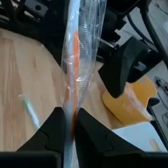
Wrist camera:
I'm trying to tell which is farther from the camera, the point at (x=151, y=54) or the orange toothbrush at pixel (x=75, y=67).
The point at (x=151, y=54).

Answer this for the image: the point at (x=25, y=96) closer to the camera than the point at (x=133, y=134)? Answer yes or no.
Yes.

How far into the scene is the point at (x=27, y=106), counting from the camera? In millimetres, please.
367 mm.

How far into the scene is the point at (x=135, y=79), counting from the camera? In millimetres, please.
263 mm.

